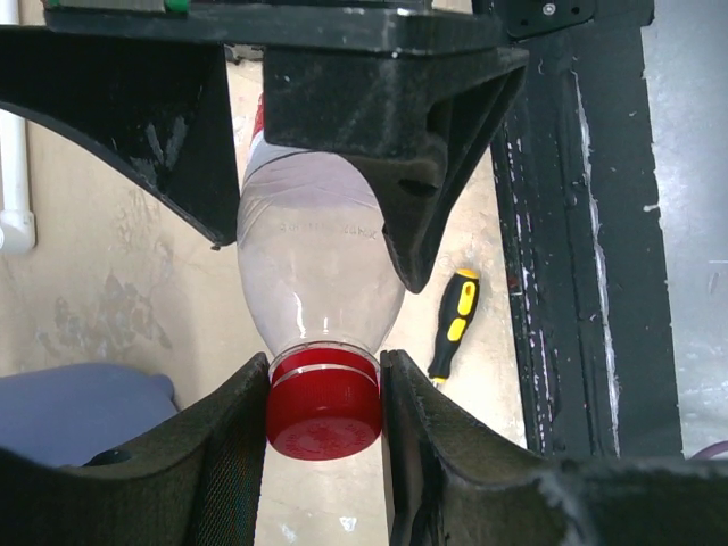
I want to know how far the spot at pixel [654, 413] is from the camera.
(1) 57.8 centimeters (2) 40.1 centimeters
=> 2
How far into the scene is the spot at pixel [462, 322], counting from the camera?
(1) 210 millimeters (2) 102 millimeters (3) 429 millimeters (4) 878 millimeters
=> 3
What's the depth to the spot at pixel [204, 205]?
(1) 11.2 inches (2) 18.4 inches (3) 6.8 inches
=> 3
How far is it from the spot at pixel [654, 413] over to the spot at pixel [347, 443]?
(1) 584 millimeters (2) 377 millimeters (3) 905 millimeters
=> 2
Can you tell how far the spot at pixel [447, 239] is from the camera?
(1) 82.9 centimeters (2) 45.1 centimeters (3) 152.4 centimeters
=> 2
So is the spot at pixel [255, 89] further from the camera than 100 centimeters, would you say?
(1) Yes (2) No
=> 2
